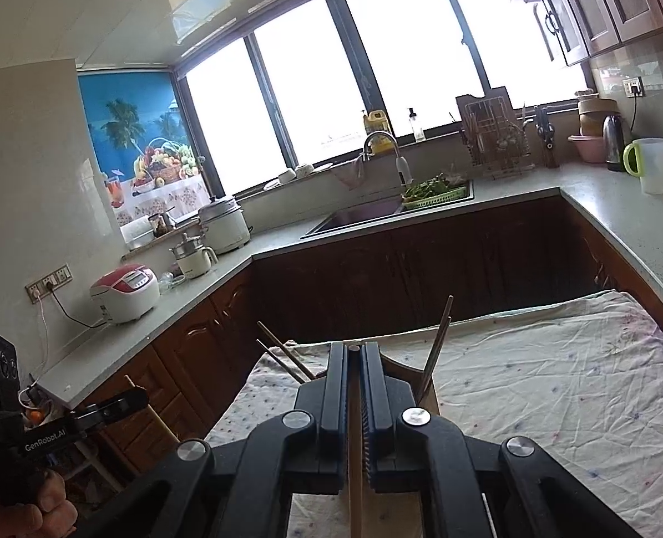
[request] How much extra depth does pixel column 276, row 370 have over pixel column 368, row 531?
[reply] about 0.40 m
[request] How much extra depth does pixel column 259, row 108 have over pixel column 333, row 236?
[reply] about 0.66 m
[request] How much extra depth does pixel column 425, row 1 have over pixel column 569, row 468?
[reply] about 1.21 m
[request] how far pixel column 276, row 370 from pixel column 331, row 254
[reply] about 0.86 m
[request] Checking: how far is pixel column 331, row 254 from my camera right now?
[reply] about 1.51 m
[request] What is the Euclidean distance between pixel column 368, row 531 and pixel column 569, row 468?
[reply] about 0.24 m
